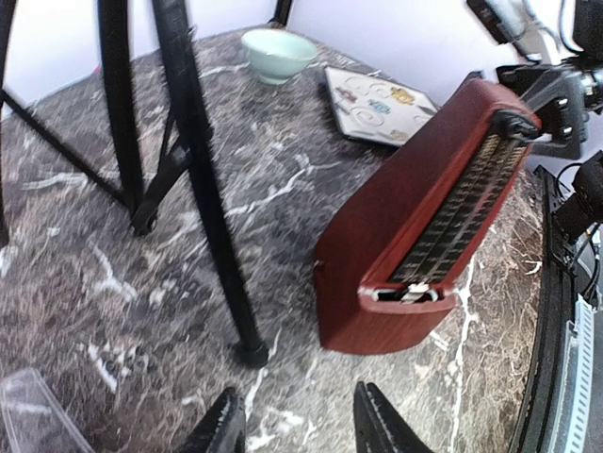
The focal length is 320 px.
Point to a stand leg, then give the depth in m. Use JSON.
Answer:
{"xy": [203, 190], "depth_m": 0.129}

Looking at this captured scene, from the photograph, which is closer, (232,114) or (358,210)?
(358,210)

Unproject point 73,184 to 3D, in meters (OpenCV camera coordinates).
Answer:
(-0.224, -0.044, 0.273)

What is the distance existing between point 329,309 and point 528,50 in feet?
0.915

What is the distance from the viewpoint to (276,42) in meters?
0.471

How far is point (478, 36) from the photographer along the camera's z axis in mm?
506

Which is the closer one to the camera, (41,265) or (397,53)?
(41,265)

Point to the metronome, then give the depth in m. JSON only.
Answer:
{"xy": [406, 236], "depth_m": 0.173}

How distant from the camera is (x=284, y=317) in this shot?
0.809ft

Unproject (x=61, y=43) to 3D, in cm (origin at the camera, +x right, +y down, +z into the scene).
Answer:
(-34.7, -27.4, 34.1)

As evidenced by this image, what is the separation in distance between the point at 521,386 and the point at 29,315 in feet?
1.482

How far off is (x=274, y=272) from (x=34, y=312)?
8.12 inches

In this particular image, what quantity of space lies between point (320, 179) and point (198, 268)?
16.9 cm

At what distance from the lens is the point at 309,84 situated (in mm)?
494

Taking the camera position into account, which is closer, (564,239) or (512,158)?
(512,158)

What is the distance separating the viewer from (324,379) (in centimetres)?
22.2

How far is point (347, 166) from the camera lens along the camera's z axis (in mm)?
379

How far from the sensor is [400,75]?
2.179 ft

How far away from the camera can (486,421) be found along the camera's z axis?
0.712ft
